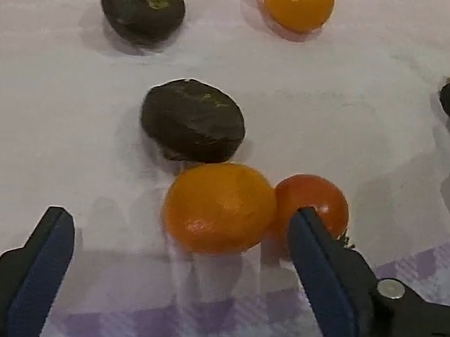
Tell which is farther away: the smooth orange fruit seen at (218, 208) or the dark fruit seen at (190, 118).
Answer: dark fruit
Determine the physical width of the smooth orange fruit seen at (218, 208). [cm] Number only.
Answer: 3.8
